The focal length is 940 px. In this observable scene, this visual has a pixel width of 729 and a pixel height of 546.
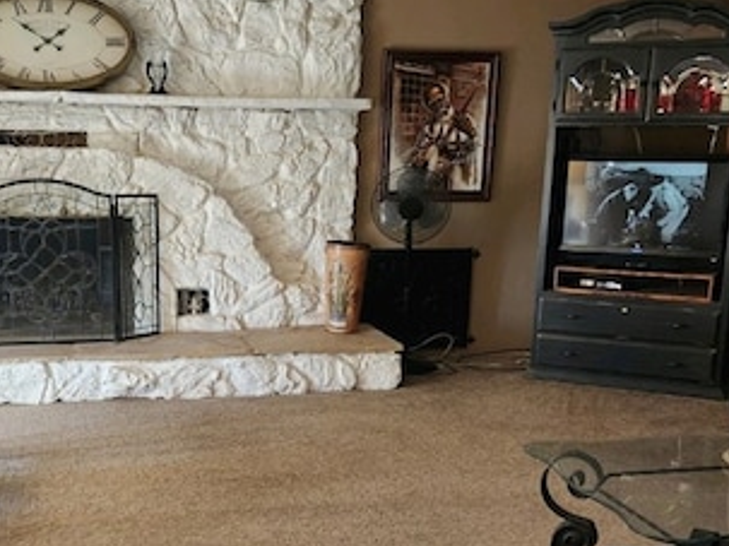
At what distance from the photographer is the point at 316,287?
5265mm

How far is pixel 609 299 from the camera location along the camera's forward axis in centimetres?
497

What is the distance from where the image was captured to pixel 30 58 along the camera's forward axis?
4686mm

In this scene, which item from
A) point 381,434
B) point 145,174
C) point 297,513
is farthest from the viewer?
point 145,174

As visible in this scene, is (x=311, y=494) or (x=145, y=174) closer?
(x=311, y=494)

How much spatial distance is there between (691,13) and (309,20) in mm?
1891

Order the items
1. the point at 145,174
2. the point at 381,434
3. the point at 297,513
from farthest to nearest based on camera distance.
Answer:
the point at 145,174
the point at 381,434
the point at 297,513

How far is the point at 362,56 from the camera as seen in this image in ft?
17.3

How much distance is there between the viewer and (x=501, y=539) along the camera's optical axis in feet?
9.66

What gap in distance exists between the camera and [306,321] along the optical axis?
5.23 meters

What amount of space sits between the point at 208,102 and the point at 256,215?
0.67 metres

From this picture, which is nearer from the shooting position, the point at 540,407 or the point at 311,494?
the point at 311,494

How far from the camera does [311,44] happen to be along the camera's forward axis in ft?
16.8

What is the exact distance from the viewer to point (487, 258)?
559 cm

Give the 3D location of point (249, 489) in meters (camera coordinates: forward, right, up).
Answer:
(3.29, -0.42, -0.78)

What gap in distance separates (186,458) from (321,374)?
1.22 m

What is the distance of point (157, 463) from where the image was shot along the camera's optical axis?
139 inches

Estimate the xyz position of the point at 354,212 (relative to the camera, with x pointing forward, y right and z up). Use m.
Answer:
(5.36, -0.06, 0.33)

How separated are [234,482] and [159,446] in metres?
0.52

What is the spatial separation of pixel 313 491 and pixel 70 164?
2354 millimetres

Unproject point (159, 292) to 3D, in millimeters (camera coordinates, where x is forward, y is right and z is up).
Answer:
(4931, -1095, -105)

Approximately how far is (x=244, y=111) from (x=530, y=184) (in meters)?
1.73

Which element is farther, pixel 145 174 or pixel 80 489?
pixel 145 174
